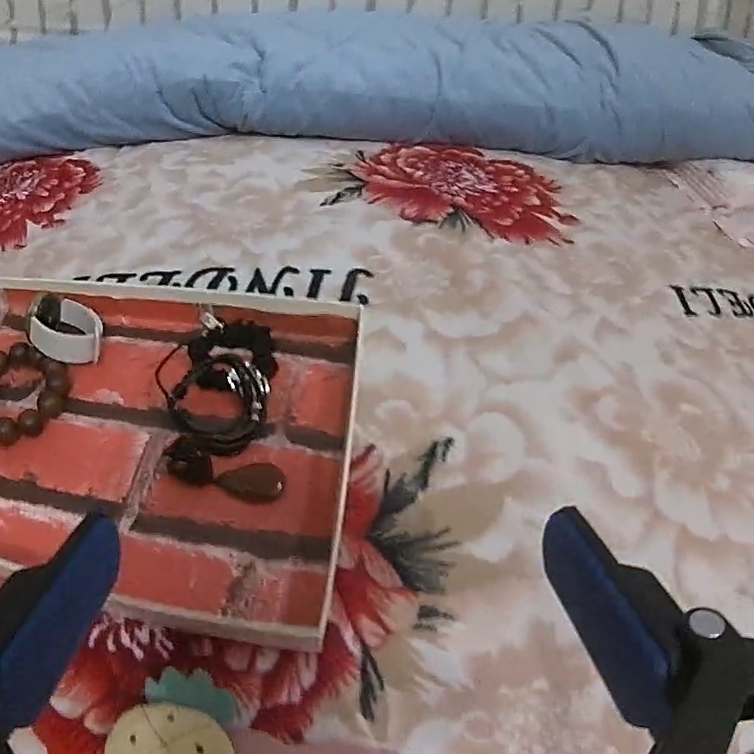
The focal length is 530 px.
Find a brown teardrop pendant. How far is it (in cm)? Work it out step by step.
Position in the image: (257, 483)
Edge pixels: (215, 482), (284, 482)
Size in pixels = 284 - 215 = 69 px
Physical size ≈ 4.1 cm
Distance from the camera = focal length * physical size / size in pixels = 530 * 4.1 / 69 = 31.5 cm
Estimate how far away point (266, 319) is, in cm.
39.9
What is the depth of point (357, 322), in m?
0.394
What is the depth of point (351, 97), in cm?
66.2
